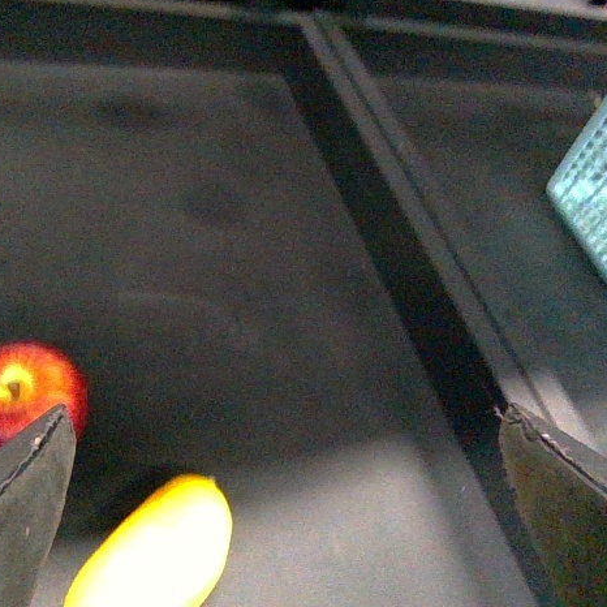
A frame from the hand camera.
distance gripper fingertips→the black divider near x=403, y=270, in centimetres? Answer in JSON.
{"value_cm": 38.9}
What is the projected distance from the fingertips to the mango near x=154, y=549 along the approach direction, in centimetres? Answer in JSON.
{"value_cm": 9.4}
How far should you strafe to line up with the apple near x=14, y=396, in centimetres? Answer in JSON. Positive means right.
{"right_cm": -12.7}
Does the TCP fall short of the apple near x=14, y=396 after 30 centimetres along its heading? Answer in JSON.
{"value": false}
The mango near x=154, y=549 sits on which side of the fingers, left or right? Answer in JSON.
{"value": "left"}
